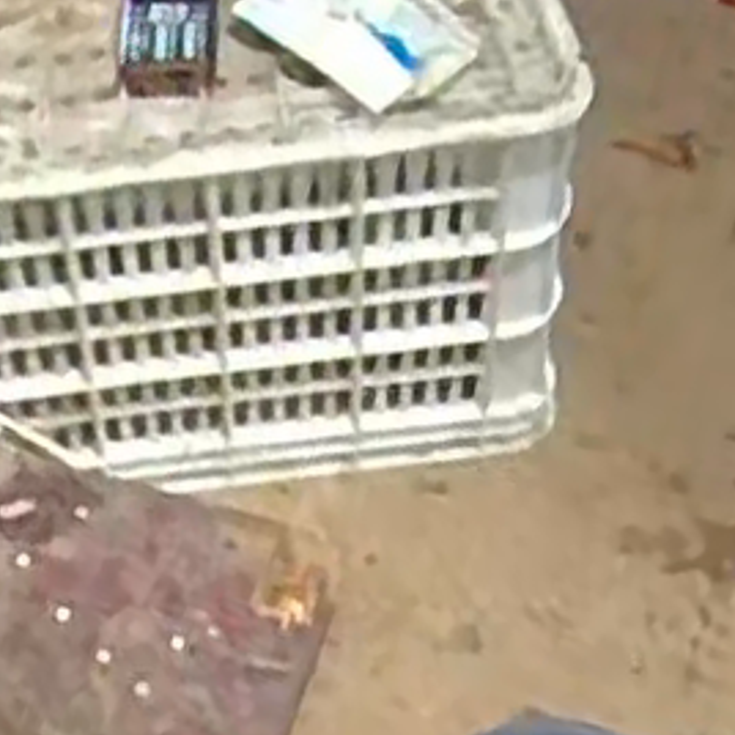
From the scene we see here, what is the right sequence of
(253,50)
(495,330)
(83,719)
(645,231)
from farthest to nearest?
(645,231)
(495,330)
(253,50)
(83,719)

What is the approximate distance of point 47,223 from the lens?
0.90m

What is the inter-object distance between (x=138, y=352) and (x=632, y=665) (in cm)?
33.7

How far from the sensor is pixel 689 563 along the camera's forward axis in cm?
104.1

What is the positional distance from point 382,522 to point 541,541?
0.321 feet

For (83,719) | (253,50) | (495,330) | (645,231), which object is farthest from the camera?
(645,231)

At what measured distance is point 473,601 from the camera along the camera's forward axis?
1021 mm

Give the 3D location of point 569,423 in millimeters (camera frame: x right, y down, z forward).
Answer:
(128, 35, 1095)

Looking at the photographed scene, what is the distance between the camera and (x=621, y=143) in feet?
4.05

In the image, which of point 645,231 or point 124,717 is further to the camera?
point 645,231

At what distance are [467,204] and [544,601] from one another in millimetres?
249

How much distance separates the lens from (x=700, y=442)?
108.2 centimetres

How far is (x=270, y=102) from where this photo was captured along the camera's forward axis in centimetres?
90.7

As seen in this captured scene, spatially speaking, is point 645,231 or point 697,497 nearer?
point 697,497

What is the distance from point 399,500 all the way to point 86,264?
265 mm

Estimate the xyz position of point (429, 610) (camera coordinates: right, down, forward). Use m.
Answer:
(0.036, 0.142, 1.012)

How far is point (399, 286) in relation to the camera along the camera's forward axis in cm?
98.1

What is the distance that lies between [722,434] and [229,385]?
0.32 metres

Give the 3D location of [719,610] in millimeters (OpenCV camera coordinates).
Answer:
(206, 142, 1021)

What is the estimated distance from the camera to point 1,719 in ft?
1.94

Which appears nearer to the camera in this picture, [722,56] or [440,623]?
[440,623]

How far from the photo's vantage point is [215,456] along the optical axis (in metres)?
1.06

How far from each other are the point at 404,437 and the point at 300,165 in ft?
0.80
